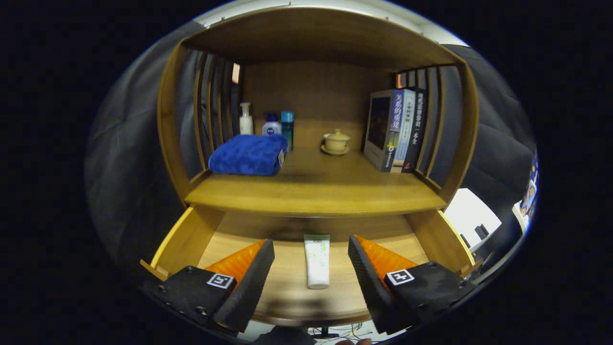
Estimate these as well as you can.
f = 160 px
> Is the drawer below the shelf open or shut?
It's open.
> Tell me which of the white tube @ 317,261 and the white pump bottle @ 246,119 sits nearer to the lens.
The white tube
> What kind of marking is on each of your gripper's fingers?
Each finger has a square black-and-white marker on it.
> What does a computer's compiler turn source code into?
Machine code or another lower-level code
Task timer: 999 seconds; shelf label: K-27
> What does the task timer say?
The task timer says 999 seconds.
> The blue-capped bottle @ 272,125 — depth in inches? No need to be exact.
About 18 inches
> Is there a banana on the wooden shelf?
No, there isn't.
